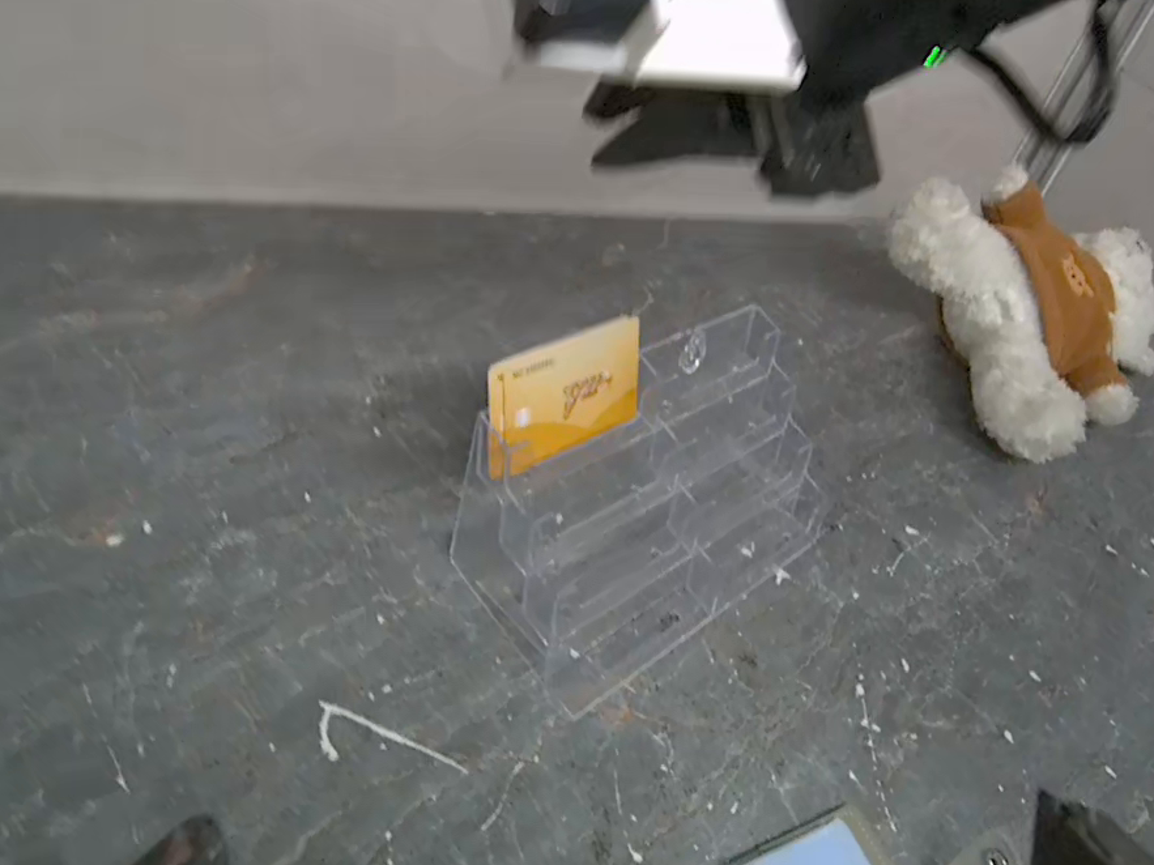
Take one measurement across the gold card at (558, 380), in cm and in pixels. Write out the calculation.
Physical size ≈ 5.0 cm
Edge pixels: (545, 345), (581, 443)
Apparent size = √((581 − 545)² + (443 − 345)²) = 104 px
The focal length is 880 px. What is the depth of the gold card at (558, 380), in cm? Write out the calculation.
Depth = focal length × physical size / apparent size = 880 × 5.0 / 104 = 42.3 cm
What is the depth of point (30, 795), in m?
0.33
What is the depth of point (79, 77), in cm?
56.3
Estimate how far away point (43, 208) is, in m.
0.56
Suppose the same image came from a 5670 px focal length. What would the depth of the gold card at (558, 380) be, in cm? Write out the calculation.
Depth = focal length × physical size / apparent size = 5670 × 5.0 / 104 = 272.6 cm
